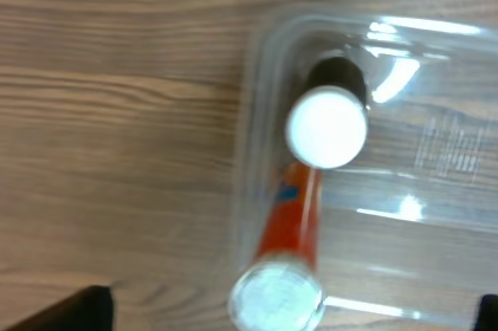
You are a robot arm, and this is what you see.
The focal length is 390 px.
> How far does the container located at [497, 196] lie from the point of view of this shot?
263 mm
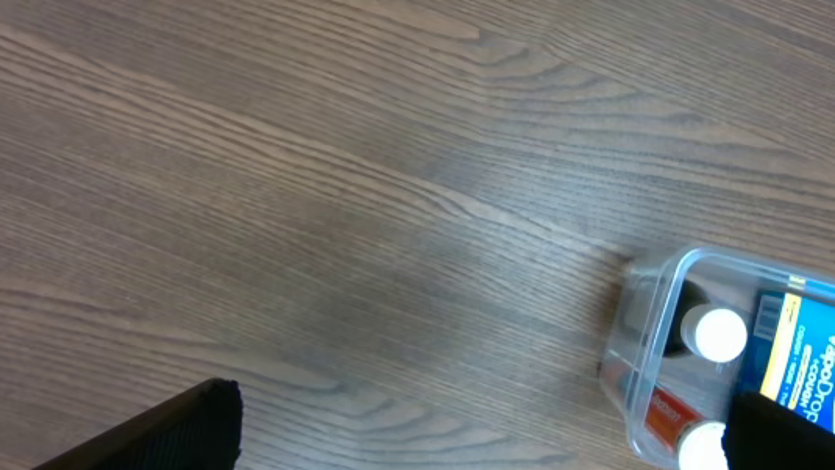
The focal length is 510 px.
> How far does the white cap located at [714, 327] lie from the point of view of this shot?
276 mm
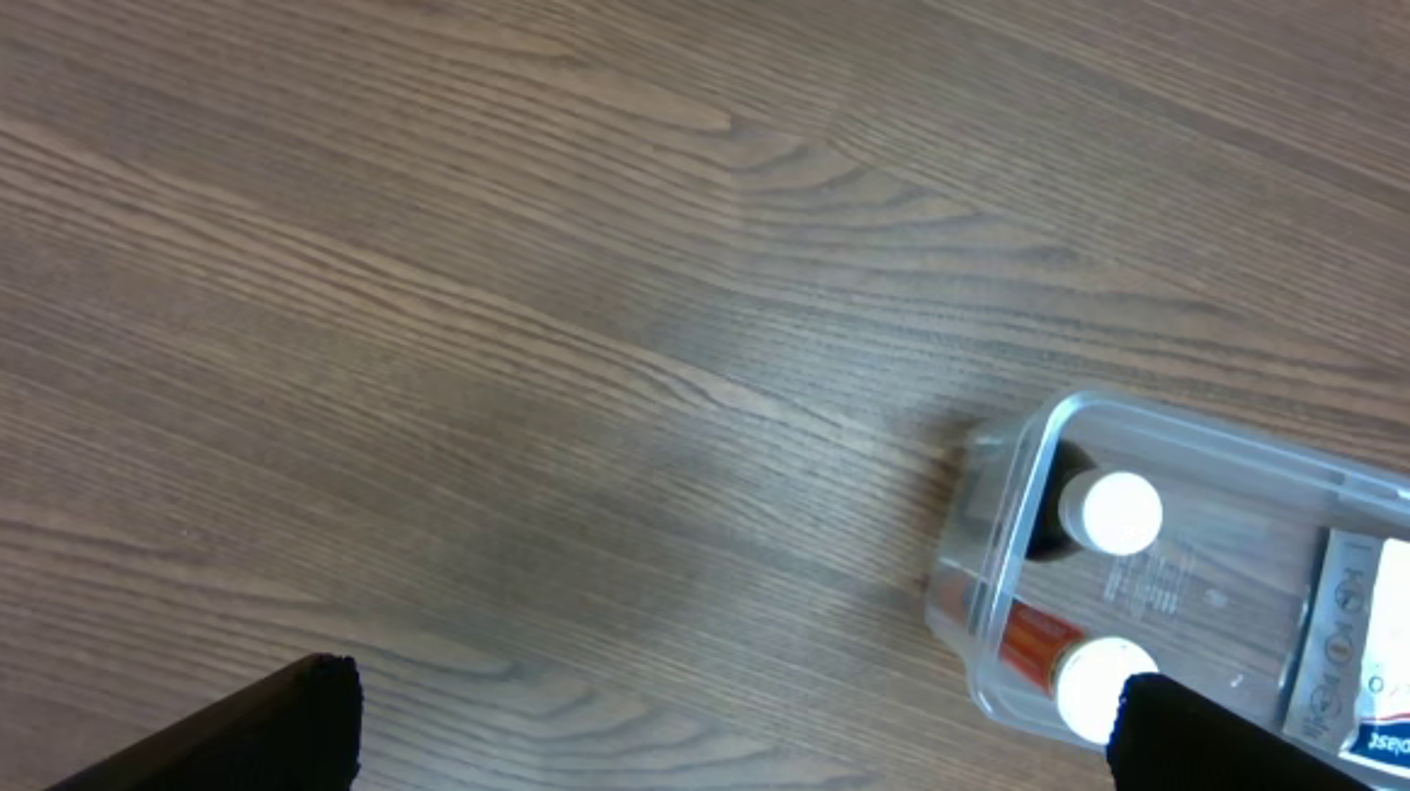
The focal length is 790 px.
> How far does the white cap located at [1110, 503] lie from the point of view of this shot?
292 mm
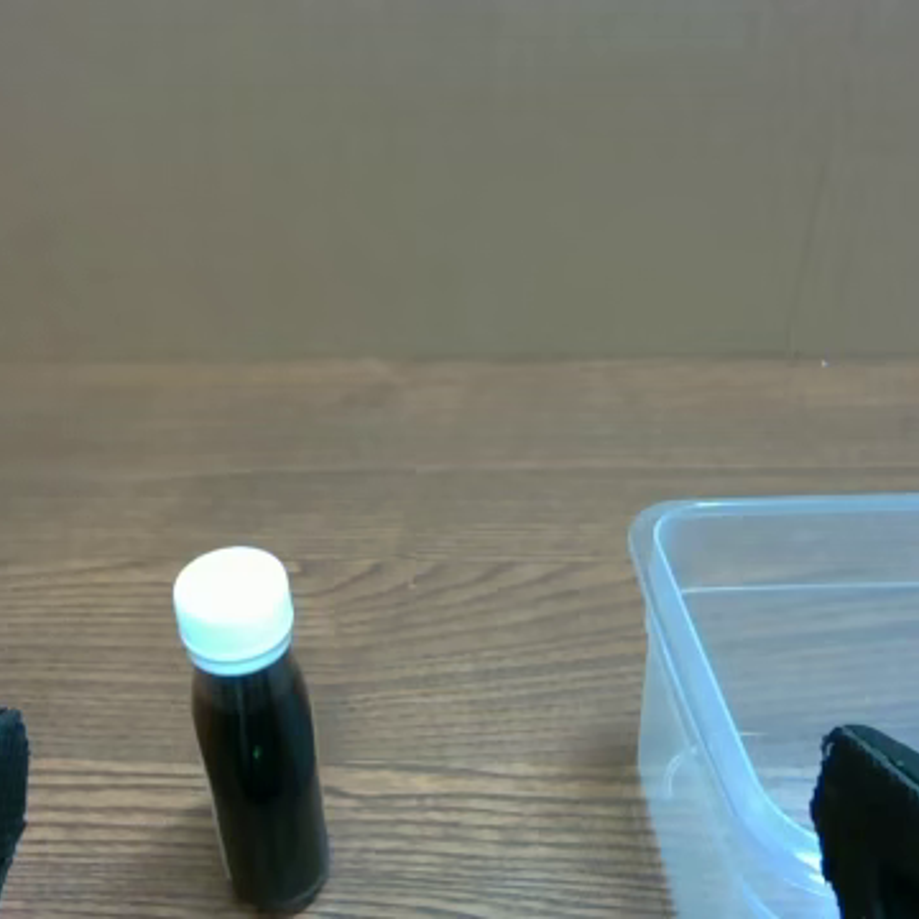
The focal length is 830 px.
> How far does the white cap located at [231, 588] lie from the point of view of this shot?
213 mm
